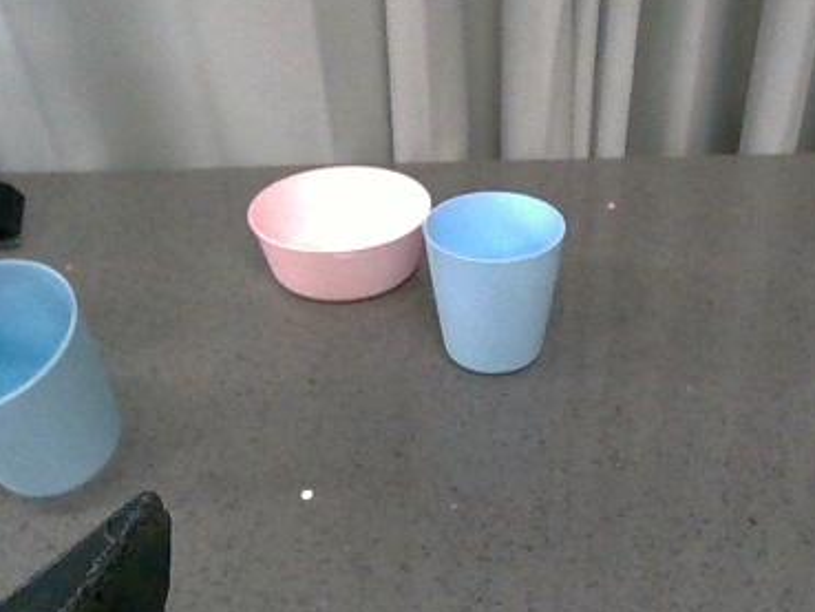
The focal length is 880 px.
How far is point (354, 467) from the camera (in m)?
0.44
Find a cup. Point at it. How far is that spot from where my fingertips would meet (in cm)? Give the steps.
Where the fingertips would meet: at (527, 513), depth ≈ 10.0 cm
Cup: at (493, 239), depth ≈ 51.0 cm
Ahead = object depth - fingertip depth = 51.0 - 10.0 = 41.0 cm
Right of the fingertips ≈ 1.3 cm
Down from the fingertips ≈ -6.6 cm
Straight-line distance = sqrt(ahead^2 + right^2 + down^2) = sqrt(41.0^2 + 1.3^2 + (-6.6)^2) = 41.5 cm
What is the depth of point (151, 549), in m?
0.09
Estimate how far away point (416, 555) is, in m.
0.39
